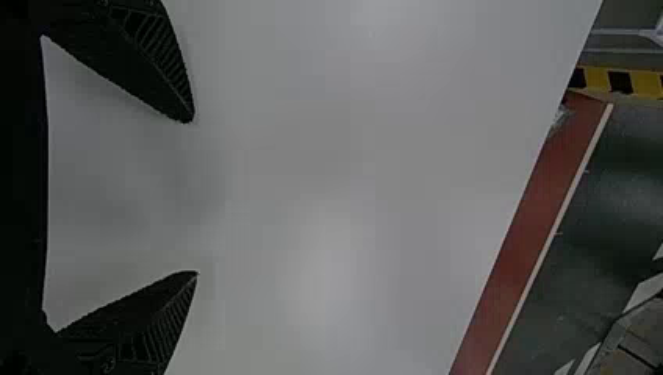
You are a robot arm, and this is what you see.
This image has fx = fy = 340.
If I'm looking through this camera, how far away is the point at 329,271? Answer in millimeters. 323 mm.
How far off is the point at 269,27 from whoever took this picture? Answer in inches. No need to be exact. 9 in.
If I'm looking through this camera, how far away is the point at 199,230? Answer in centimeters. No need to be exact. 27 cm.
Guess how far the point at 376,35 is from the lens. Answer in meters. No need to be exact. 0.26 m.
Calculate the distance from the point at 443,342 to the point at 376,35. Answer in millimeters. 383 mm.
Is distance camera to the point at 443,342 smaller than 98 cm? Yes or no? Yes.
